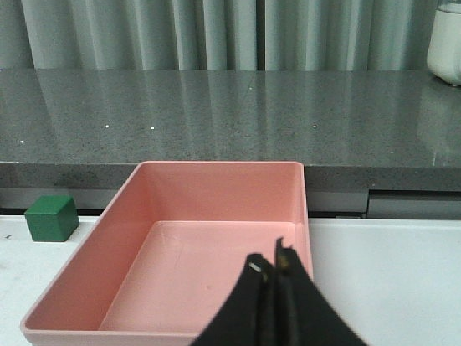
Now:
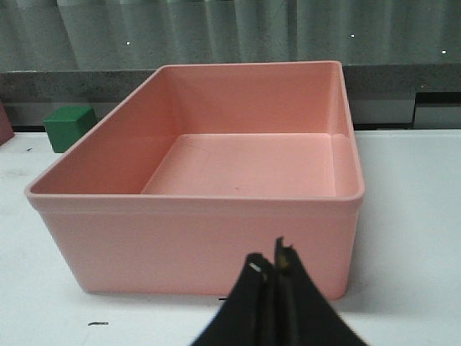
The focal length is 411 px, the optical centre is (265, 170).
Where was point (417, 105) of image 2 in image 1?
[370, 197]
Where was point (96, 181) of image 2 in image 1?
[80, 295]
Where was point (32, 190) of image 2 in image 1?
[27, 325]
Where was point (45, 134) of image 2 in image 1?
[23, 219]
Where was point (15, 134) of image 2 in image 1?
out of view
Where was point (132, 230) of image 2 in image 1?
out of view
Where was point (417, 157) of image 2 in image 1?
[369, 252]
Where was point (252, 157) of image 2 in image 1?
[222, 250]
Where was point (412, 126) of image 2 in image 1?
[367, 214]
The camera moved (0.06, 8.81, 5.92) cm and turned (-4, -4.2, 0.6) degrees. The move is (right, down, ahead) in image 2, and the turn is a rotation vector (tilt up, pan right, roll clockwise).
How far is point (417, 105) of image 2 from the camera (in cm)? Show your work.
In image 1: (370, 197)
Lens distortion: small
With the camera's turn undone = (370, 197) rotated by (4, 4.2, -0.6) degrees = (403, 167)
Shift in y = 167 − 105 = 62 px
Pixels from centre = 167 − 170 = -3 px
Depth = (focal length × move down − pixels from centre × move ahead) ÷ shift = (411 × 8.81 − (-3) × 5.92) ÷ 62 = (3620.91 − (-17.76)) ÷ 62 = 3638.67 ÷ 62 = 58.7 cm
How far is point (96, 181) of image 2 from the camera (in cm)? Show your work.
In image 1: (80, 295)
Lens distortion: small
With the camera's turn undone = (80, 295) rotated by (4, 4.2, -0.6) degrees = (119, 263)
Shift in y = 263 − 181 = 82 px
Pixels from centre = 263 − 170 = 93 px
Depth = (focal length × move down − pixels from centre × move ahead) ÷ shift = (411 × 8.81 − 93 × 5.92) ÷ 82 = (3620.91 − 550.56) ÷ 82 = 3070.35 ÷ 82 = 37.4 cm
